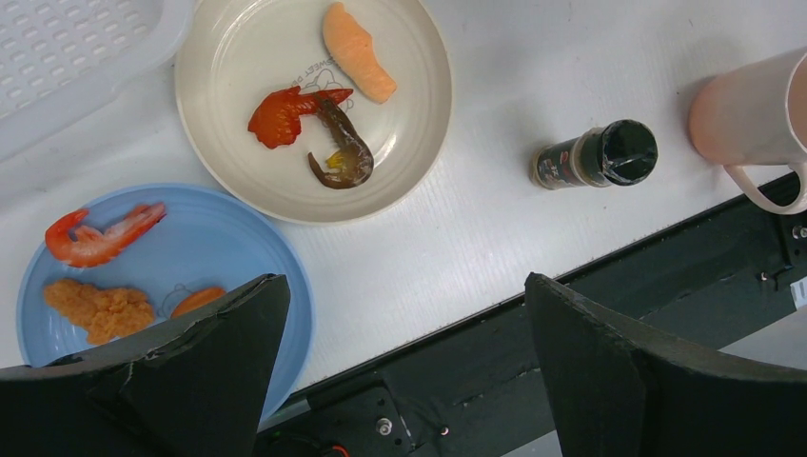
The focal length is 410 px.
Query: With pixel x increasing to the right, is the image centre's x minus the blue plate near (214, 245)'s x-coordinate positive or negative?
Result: positive
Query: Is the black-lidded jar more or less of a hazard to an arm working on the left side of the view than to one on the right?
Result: less
